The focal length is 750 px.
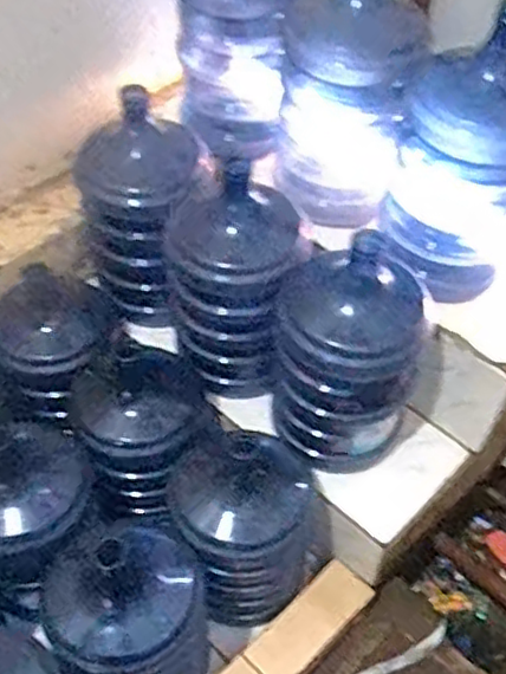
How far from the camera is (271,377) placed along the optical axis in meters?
1.51

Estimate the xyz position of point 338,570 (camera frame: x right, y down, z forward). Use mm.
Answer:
(170, 464, 1449)

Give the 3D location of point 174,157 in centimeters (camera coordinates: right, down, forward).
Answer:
(-14.2, -32.3, 141.8)

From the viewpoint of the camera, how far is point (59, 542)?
123.4 cm

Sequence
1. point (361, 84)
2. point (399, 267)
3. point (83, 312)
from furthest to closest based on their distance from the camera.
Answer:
point (83, 312) > point (361, 84) > point (399, 267)

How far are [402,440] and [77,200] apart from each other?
83.9 centimetres

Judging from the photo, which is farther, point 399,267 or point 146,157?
point 146,157

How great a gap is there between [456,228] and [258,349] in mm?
436

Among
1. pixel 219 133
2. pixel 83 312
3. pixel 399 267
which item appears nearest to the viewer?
pixel 399 267

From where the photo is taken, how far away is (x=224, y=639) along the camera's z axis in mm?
1402

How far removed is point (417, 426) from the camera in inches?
59.42

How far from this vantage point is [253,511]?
51.16 inches

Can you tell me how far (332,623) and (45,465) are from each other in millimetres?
611

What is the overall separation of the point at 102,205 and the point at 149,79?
31.9cm

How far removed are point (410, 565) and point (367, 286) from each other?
2.851 ft

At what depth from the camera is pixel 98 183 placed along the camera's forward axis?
5.054 ft

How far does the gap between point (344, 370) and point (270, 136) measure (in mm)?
553

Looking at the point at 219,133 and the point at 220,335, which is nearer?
the point at 220,335

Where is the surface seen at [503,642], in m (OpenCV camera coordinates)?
(0.547, 0.668, 1.564)

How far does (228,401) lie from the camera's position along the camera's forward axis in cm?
153.8

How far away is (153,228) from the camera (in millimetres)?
1488

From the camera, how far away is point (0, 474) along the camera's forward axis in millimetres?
1327

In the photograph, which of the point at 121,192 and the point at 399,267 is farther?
the point at 121,192
